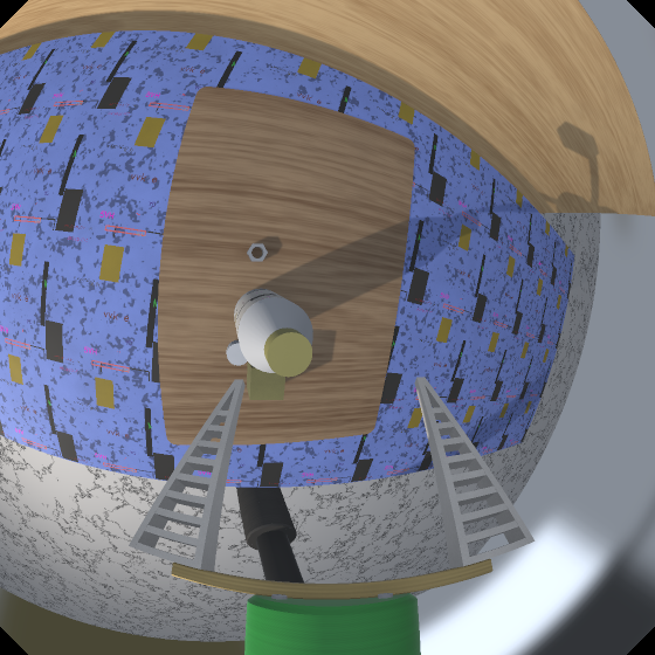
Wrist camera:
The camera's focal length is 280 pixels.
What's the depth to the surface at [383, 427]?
41.5 centimeters.

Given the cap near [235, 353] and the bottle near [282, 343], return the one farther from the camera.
The cap, it's more distant.

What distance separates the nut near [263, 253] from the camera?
I'd say 28.3 centimeters.

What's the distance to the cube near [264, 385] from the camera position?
Around 28.7 centimeters.

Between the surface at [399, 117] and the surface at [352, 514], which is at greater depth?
Probably the surface at [352, 514].

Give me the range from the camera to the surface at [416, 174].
The camera is 34.0 centimeters from the surface at [416, 174].

